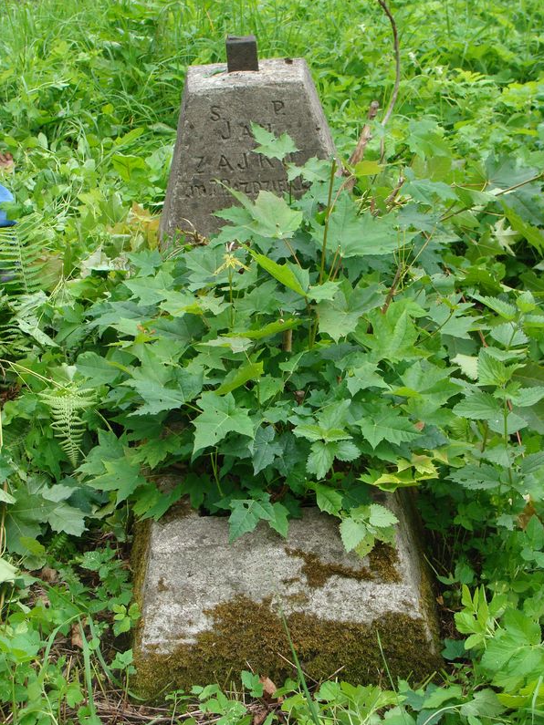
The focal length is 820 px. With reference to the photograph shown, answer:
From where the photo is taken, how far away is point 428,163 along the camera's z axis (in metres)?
2.91

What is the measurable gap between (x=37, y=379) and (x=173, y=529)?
2.91ft

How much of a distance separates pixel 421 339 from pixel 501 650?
3.33 feet

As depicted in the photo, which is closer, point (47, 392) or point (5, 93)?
point (47, 392)

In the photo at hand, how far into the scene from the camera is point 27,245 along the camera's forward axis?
12.1 ft

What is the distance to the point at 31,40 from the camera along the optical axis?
5.41m

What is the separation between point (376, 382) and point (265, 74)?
163 centimetres

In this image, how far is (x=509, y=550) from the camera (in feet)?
7.36

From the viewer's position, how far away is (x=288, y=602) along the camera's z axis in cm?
216

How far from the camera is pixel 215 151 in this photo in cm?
330

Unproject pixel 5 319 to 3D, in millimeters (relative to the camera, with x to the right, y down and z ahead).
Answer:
(-1074, -173, 3316)

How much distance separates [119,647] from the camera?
2270mm

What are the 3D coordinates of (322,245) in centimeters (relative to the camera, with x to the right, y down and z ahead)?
(15, -34, 242)

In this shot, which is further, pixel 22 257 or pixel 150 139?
pixel 150 139

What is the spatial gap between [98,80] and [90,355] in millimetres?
3094

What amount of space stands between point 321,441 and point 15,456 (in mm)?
1158

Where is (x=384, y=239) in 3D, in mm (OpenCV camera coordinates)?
(324, -355, 2363)

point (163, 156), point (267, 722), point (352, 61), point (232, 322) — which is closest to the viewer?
point (267, 722)

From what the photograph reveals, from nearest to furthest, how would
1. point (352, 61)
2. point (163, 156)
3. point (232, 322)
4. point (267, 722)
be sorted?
1. point (267, 722)
2. point (232, 322)
3. point (163, 156)
4. point (352, 61)

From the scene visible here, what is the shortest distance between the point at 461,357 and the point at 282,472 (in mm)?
824

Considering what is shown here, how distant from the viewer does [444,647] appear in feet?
7.14

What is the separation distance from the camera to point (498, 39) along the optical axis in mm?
5405
